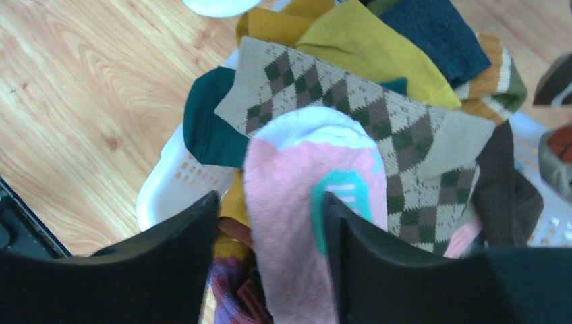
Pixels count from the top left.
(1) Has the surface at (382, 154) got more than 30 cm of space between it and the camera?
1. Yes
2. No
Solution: 2
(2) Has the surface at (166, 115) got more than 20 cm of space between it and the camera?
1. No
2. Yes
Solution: 2
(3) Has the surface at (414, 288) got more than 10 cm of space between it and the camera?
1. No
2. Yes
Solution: 1
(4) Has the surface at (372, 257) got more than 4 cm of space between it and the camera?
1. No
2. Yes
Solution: 2
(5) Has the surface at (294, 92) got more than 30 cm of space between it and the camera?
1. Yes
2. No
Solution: 2
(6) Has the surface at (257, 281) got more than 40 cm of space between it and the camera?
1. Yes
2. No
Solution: 2
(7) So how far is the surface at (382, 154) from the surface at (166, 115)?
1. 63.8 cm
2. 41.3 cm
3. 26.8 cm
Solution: 3
